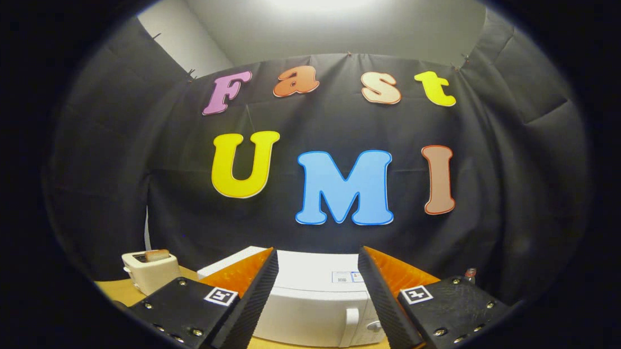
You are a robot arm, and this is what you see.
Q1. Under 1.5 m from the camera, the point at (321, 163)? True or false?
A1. true

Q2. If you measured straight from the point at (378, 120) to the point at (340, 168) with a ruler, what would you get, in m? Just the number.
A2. 0.275

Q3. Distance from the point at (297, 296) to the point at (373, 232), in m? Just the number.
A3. 0.390

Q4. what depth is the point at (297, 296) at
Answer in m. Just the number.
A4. 0.253

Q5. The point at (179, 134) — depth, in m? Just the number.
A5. 0.772

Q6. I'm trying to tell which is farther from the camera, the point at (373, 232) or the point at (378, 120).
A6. point at (378, 120)

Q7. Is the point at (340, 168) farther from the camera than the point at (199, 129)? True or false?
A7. false

